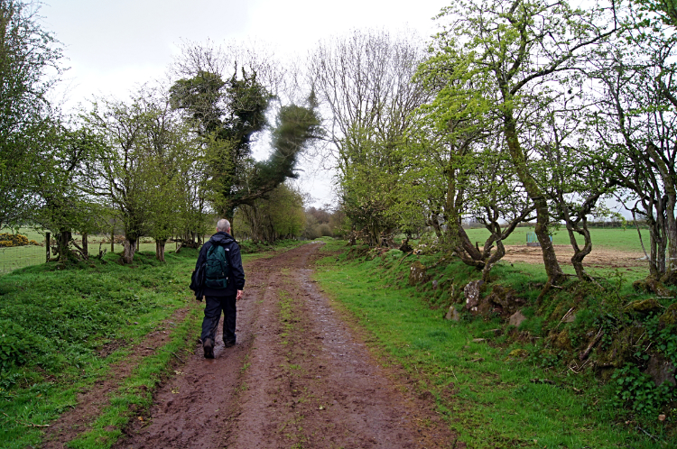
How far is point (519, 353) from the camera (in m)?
6.668
